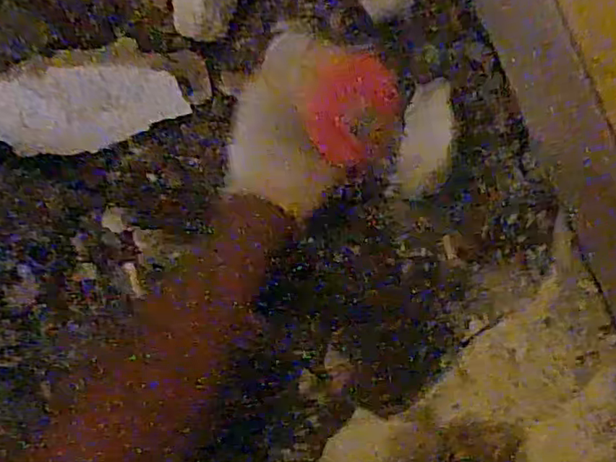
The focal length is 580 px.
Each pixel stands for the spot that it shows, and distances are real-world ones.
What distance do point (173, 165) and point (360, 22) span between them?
214 mm

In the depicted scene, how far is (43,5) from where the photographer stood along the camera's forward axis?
53.5 centimetres

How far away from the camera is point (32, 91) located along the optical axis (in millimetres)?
491

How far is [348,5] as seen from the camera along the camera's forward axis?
56.7 centimetres

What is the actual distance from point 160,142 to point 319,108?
0.145m

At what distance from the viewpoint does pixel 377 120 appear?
0.549 metres

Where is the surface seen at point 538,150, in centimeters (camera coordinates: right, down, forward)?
(21.2, -7.2, 53.2)

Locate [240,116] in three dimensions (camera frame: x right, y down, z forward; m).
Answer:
(-0.058, -0.099, 0.546)

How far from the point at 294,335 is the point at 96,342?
0.590ft

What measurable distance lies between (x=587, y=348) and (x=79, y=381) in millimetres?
465

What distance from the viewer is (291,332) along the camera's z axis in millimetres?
530

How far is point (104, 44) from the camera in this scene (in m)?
0.525

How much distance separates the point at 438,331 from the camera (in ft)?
1.712

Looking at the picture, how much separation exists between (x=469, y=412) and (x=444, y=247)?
0.154 m

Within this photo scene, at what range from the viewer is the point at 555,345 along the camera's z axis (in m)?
0.511

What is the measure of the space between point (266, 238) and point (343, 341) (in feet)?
0.386

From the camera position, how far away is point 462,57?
0.544 meters

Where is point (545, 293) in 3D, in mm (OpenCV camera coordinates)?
(221, 57, 519)
